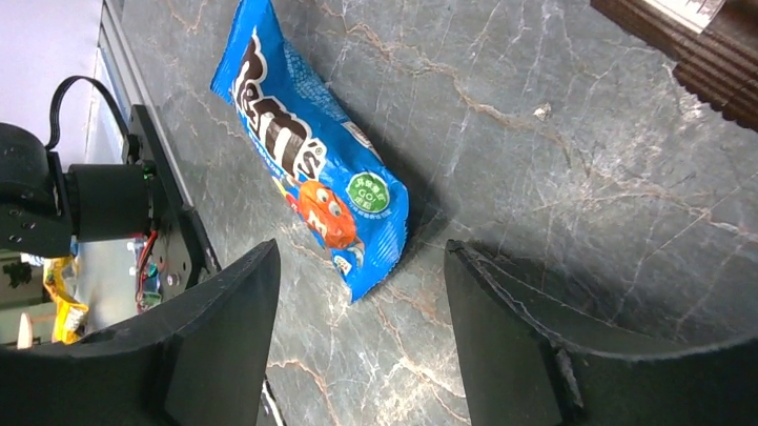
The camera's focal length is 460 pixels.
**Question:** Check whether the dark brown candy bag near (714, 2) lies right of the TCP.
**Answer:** Yep

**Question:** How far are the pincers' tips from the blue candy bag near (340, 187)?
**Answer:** 2.9 centimeters

